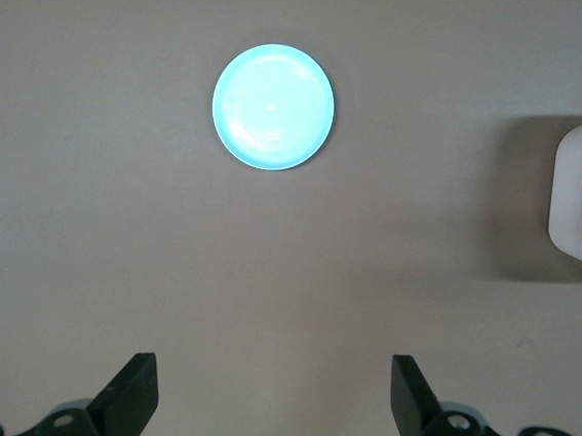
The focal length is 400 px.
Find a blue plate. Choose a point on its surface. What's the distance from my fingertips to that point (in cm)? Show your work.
Where the fingertips would meet: at (273, 377), depth ≈ 16.4 cm
Blue plate: at (273, 100), depth ≈ 61.0 cm
Ahead = object depth - fingertip depth = 61.0 - 16.4 = 44.6 cm
Right of the fingertips ≈ -2.8 cm
Down from the fingertips ≈ -25.7 cm
Total distance = √(ahead² + right² + down²) = √(44.6² + (-2.8)² + (-25.7)²) = 51.6 cm
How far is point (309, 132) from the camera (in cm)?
61.2
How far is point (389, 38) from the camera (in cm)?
59.1
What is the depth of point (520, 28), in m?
0.58
